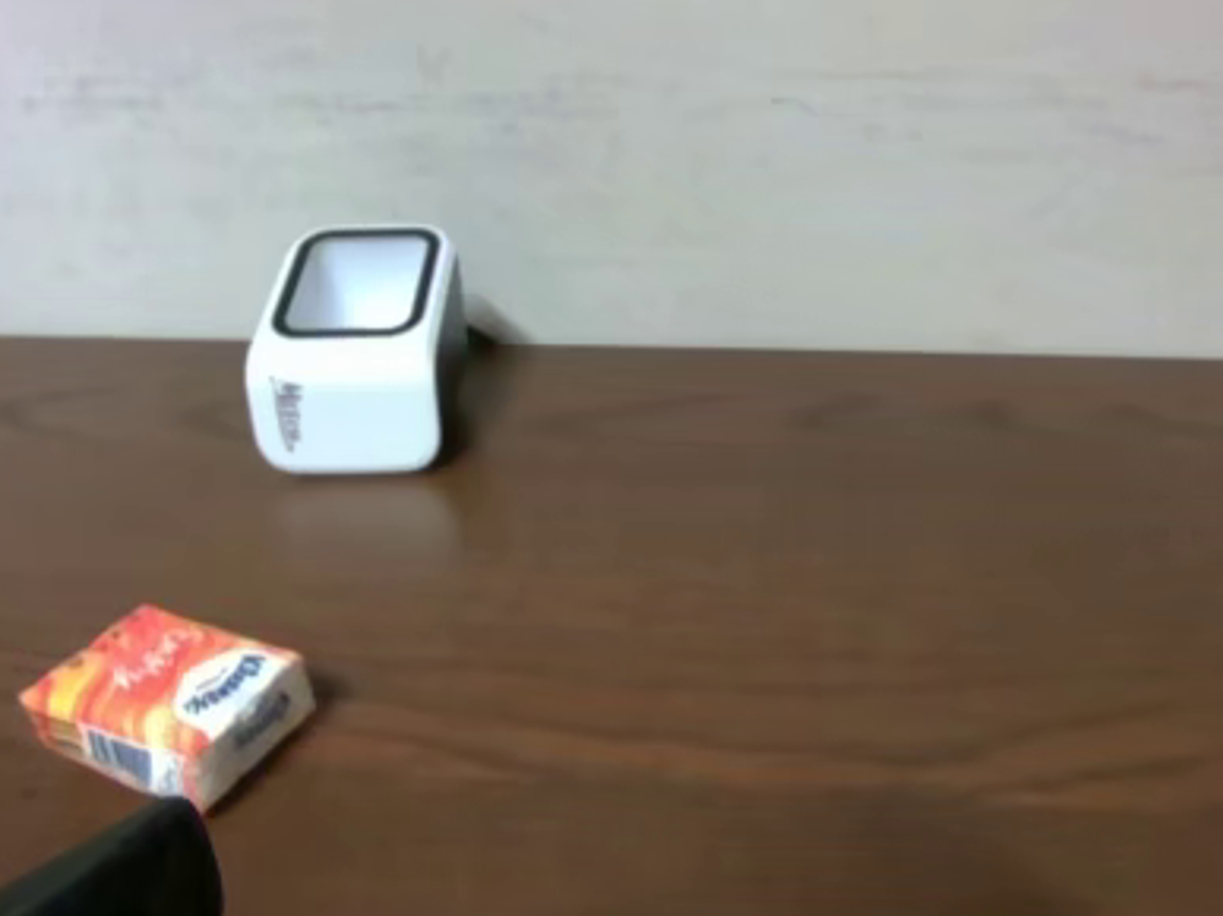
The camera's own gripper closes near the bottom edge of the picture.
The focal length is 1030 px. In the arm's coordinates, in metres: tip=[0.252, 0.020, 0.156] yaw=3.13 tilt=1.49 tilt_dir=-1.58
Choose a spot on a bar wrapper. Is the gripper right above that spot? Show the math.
Bar wrapper: pixel (175, 699)
Where the gripper would land: below the image
Error right in the image ~ -0.167 m
Error up in the image ~ 0.176 m
Image right, in the arm's axes = (cos(yaw), sin(yaw)) = (cos(3.13), sin(3.13)) = (-1.000, 0.012)
Image up, in the arm's axes = (-sin(yaw), cos(yaw)) = (-0.012, -1.000)
Move = error right * image right + error up * image up = -0.167 * (-1.000, 0.012) + 0.176 * (-0.012, -1.000) = (0.165, -0.178) m
Target = tip + move = (0.252, 0.020) + (0.165, -0.178) = (0.417, -0.158) m
Distance to move = sqrt(0.165**2 + (-0.178)**2) = 0.243 m
Lined up (within 0.02 m)? 0.243 >= 0.02, so no
